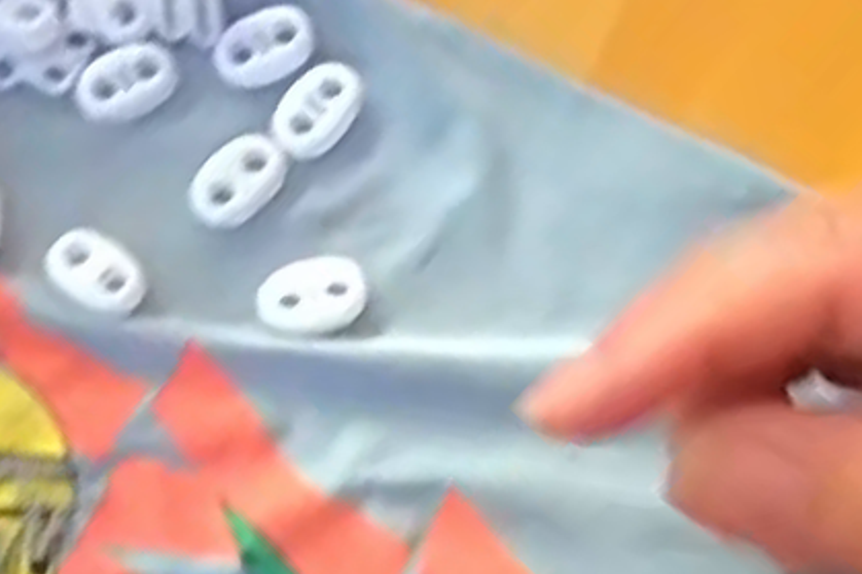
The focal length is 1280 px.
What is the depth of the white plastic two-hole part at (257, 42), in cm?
27.9
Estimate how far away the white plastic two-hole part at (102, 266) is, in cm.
26.8
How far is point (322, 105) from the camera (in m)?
0.273
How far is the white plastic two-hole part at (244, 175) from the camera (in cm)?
27.3
